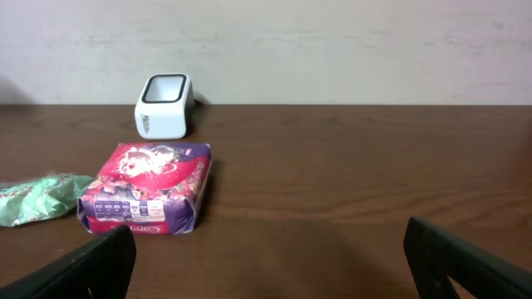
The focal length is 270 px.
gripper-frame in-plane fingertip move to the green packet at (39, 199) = 26 cm to the left, then 11 cm down
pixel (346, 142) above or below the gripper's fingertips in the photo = above
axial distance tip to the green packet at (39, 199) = 18 cm
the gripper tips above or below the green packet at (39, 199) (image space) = below
